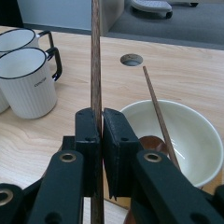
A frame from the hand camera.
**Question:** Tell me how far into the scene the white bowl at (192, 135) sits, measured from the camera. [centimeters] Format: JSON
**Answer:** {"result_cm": 27.3}

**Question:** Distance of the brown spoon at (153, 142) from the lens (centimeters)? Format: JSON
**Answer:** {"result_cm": 28.8}

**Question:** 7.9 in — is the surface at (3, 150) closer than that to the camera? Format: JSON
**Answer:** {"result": false}

